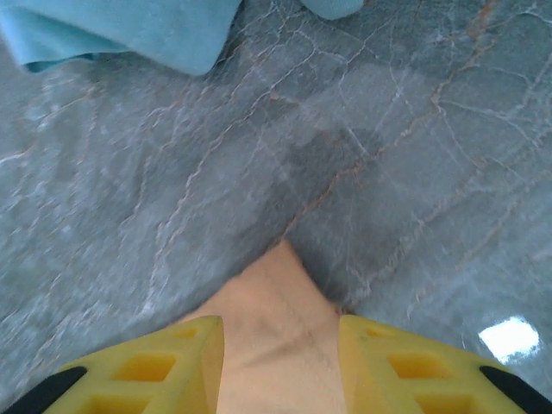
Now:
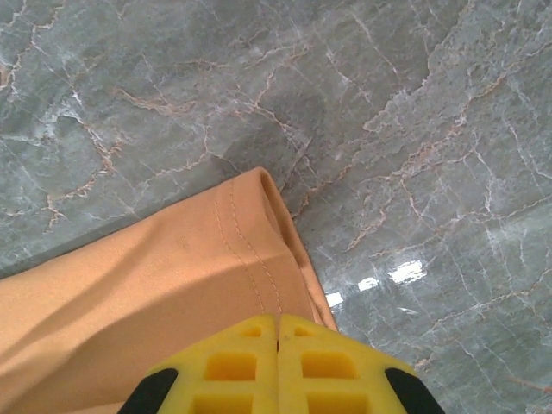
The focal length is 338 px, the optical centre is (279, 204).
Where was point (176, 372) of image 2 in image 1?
on the gripper
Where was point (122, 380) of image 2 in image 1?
out of view
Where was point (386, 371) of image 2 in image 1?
on the gripper
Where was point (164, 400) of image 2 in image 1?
on the gripper
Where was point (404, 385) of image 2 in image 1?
on the gripper
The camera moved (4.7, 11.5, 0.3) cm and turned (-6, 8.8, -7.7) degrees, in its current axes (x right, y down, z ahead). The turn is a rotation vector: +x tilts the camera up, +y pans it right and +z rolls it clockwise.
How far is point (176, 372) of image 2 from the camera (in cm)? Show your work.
Match in image 1: it moves with the camera, so can't triangulate
Depth by eye ≈ 6.2 cm
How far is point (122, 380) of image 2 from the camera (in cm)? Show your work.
Match in image 1: out of view, so can't triangulate
Depth by eye ≈ 15.2 cm
